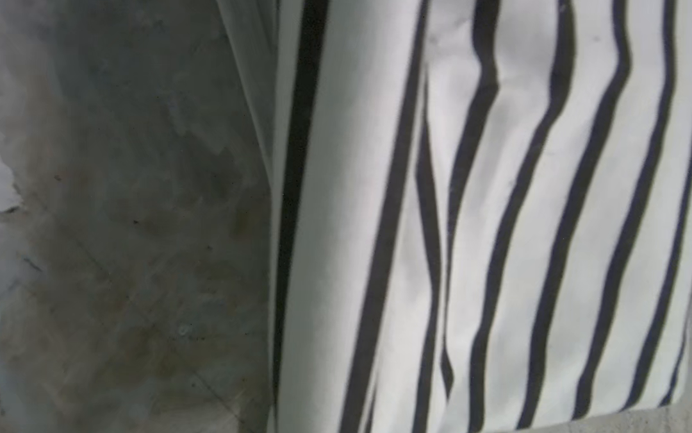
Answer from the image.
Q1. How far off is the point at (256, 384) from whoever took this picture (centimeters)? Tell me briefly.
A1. Approximately 12.8cm.

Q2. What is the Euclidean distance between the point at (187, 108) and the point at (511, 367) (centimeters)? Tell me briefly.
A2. Estimated: 14.4cm.

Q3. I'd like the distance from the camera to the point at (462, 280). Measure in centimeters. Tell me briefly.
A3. Estimated at 15.0cm.

